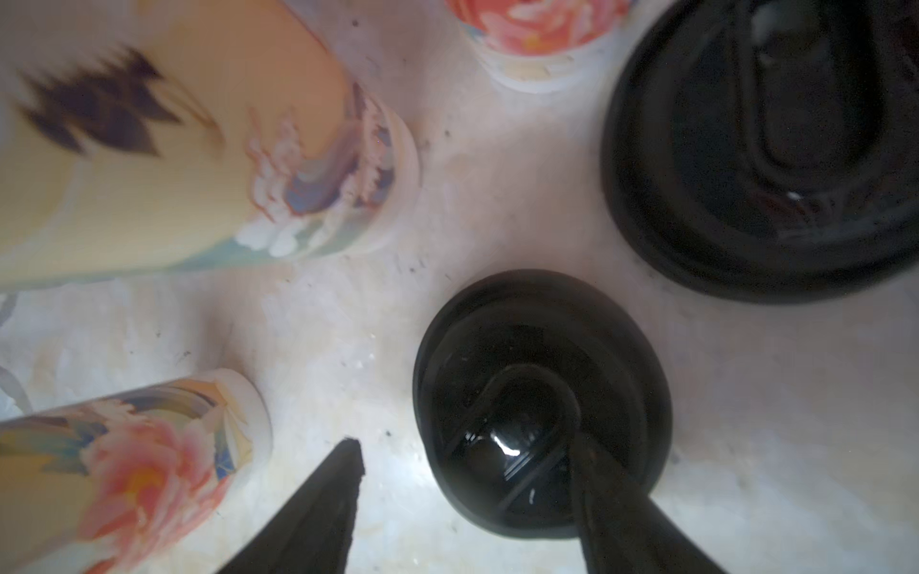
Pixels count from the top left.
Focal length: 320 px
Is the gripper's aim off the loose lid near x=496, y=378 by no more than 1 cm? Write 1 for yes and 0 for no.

0

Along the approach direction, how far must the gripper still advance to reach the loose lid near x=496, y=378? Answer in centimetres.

It's 1.5 cm.

